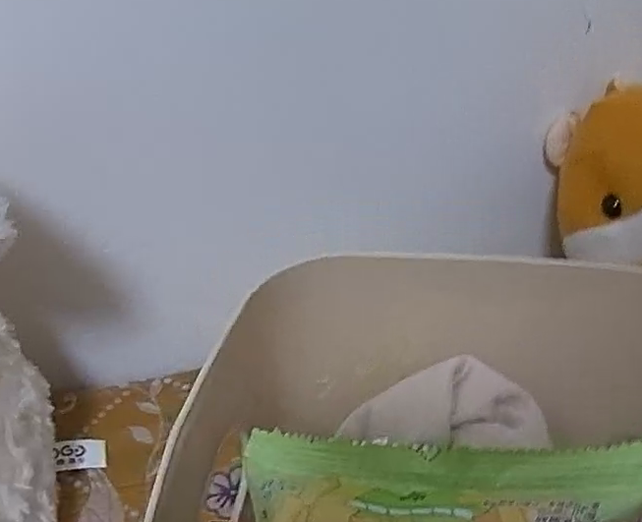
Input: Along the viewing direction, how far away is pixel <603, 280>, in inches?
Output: The depth of pixel <603, 280> is 10.6 inches.
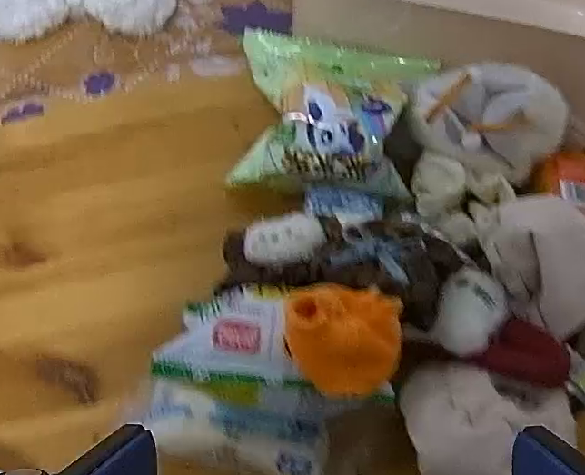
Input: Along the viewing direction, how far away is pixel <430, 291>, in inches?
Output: The depth of pixel <430, 291> is 12.3 inches.
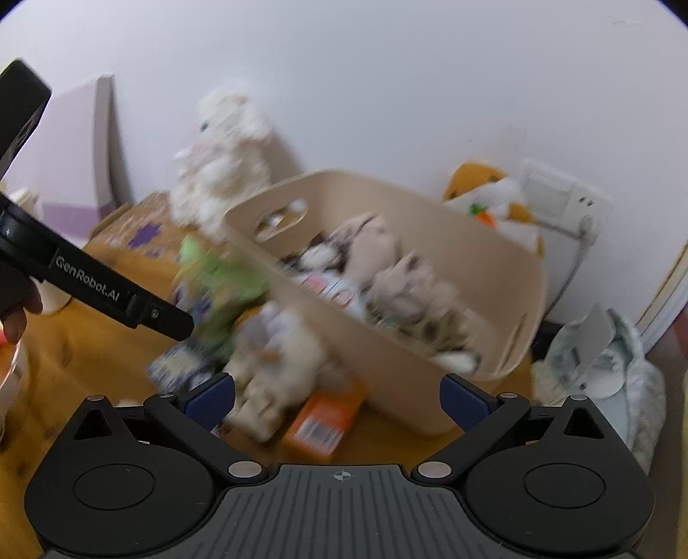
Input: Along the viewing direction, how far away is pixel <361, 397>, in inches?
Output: The depth of pixel <361, 397> is 10.0 inches.
